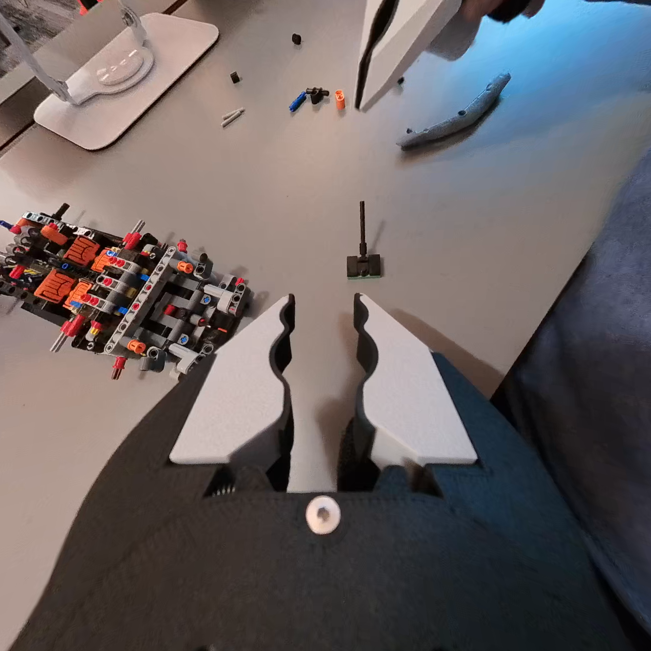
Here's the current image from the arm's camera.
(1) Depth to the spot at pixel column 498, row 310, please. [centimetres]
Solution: 17.6 cm
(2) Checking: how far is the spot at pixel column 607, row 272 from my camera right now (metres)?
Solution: 0.155 m
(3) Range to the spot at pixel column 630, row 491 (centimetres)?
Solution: 12.3 cm
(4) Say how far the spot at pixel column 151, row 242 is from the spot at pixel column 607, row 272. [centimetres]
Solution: 31.6 cm
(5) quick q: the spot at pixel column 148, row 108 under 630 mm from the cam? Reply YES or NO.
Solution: YES
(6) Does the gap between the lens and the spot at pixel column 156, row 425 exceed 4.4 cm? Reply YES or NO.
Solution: YES
